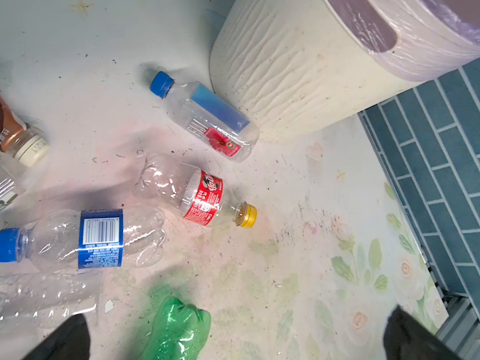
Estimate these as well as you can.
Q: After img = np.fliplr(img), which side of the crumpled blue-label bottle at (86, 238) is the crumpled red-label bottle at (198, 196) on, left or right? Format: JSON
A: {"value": "left"}
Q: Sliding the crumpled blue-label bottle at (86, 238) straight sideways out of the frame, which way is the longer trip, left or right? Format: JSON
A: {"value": "right"}
